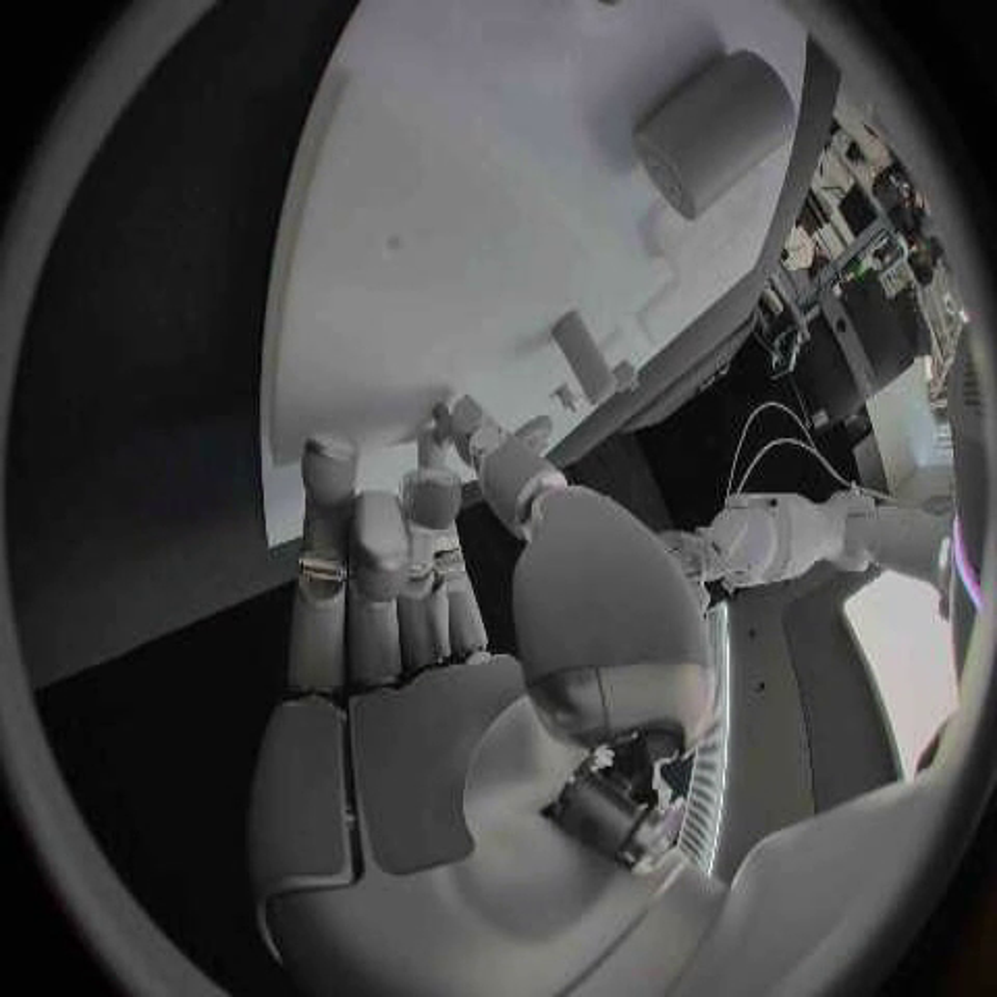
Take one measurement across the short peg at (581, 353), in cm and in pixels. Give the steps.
Real size ≈ 4.0 cm
Edge pixels: (560, 316), (607, 397)
Size in pixels = √((607 − 560)² + (397 − 316)²) = 94 px
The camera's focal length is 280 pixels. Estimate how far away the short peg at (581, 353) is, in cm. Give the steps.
Distance from the camera = focal length × real size ÷ size in pixels = 280 × 4.0 ÷ 94 = 11.9 cm
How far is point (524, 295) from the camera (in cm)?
10.4
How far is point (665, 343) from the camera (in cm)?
29.4
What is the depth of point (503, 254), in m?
0.081
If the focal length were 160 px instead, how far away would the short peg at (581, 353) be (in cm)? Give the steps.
Distance from the camera = focal length × real size ÷ size in pixels = 160 × 4.0 ÷ 94 = 6.8 cm
